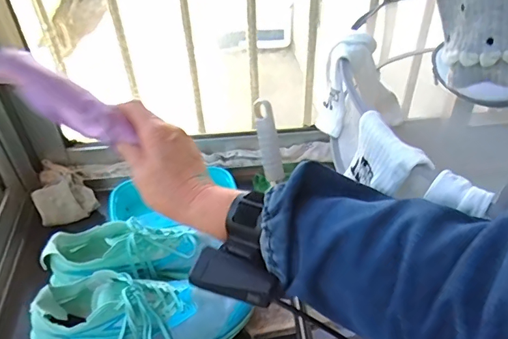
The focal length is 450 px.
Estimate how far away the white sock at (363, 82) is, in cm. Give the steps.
Endpoints: (338, 40), (338, 136)
True span ≈ 12.2 cm
Apparent span = 136 - 40 = 96 px
Distance = focal length * true span / apparent span = 450 * 12.2 / 96 = 57.2 cm
